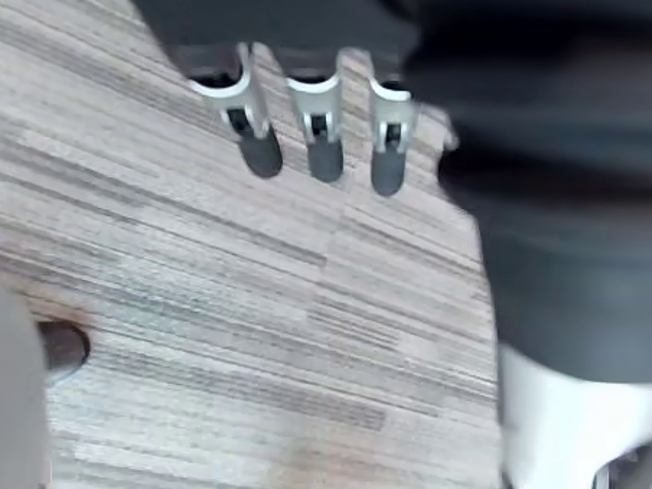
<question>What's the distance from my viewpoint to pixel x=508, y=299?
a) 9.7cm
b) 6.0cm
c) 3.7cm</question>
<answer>b</answer>
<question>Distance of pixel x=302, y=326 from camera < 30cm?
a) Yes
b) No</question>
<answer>b</answer>
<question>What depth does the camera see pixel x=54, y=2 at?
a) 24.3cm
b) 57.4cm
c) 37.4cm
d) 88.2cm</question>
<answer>b</answer>
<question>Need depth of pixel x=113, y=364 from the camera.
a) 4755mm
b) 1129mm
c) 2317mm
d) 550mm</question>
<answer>d</answer>
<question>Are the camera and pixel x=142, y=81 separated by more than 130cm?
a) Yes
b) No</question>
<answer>b</answer>
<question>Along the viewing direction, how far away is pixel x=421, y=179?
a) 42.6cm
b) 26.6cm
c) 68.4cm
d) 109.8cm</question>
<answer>c</answer>
